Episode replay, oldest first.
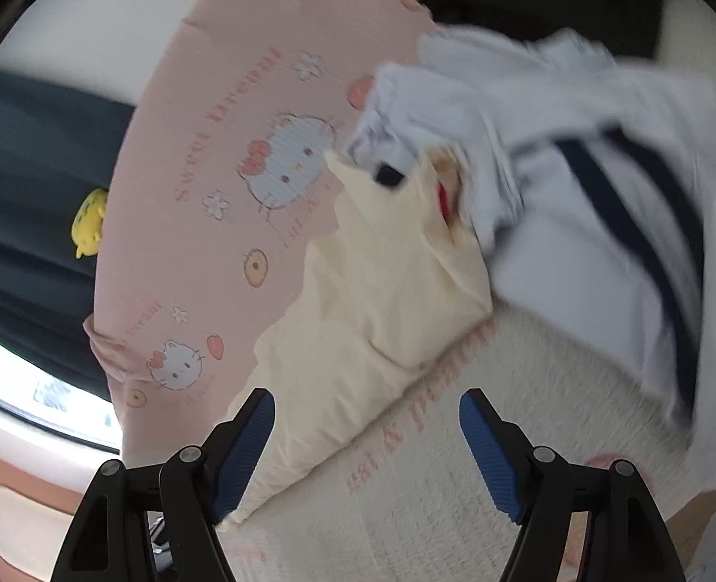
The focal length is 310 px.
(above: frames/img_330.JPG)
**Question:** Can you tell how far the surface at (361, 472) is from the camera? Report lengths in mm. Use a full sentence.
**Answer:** From the viewpoint of this photo, the surface at (361, 472) is 199 mm away.

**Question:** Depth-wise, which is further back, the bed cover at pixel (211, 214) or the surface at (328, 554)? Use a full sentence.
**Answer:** Of the bed cover at pixel (211, 214) and the surface at (328, 554), the camera is farther from the bed cover at pixel (211, 214).

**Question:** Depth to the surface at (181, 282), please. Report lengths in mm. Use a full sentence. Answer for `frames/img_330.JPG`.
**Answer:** Looking through the camera, the surface at (181, 282) is about 561 mm away.

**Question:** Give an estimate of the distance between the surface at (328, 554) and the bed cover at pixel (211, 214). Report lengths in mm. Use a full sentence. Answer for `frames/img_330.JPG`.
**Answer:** The surface at (328, 554) and the bed cover at pixel (211, 214) sit about 543 mm from each other.

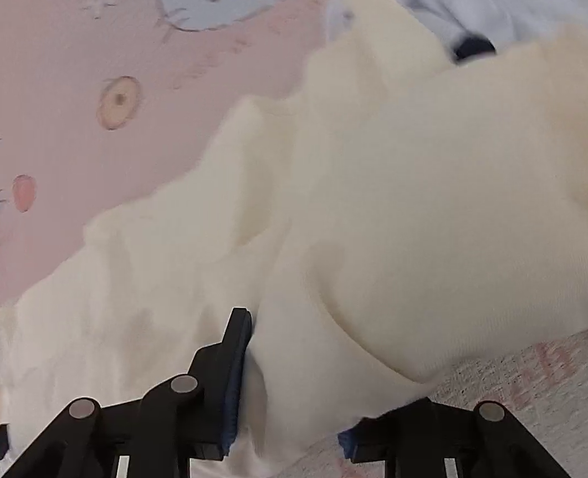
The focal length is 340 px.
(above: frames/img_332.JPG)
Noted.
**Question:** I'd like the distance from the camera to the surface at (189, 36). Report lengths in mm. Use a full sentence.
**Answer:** The range from the camera to the surface at (189, 36) is 340 mm.

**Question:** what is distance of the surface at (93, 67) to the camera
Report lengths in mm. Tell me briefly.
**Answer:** The surface at (93, 67) is at a depth of 347 mm.

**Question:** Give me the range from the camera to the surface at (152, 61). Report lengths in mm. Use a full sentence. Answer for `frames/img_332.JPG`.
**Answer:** The surface at (152, 61) lies at roughly 350 mm from the camera.

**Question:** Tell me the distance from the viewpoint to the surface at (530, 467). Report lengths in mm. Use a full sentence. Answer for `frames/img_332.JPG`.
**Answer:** From where the picture was taken, the surface at (530, 467) is about 45 mm away.

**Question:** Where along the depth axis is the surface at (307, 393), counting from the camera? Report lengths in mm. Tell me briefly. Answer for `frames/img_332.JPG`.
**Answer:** The surface at (307, 393) is at a depth of 74 mm.

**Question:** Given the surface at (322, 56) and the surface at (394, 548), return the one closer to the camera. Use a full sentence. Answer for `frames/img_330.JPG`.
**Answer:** Checking the surface at (322, 56) against the surface at (394, 548), the one with less depth is the surface at (394, 548).

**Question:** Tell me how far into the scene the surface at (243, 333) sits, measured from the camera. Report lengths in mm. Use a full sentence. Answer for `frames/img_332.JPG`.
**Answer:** Seen from the camera, the surface at (243, 333) lies at a depth of 93 mm.

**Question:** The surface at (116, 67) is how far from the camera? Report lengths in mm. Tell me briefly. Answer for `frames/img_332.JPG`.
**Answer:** The surface at (116, 67) is at a depth of 353 mm.

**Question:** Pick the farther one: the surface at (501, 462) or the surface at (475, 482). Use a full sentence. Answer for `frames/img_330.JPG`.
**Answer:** Measured from the camera, the farther of the surface at (501, 462) and the surface at (475, 482) is the surface at (475, 482).

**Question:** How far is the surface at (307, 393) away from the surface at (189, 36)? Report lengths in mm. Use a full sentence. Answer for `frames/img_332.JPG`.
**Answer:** The distance separating the surface at (307, 393) and the surface at (189, 36) is roughly 403 mm.

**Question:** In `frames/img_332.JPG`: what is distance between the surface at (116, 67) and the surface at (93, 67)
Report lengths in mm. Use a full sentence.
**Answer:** The surface at (93, 67) lies at a distance from the surface at (116, 67) of about 36 mm.

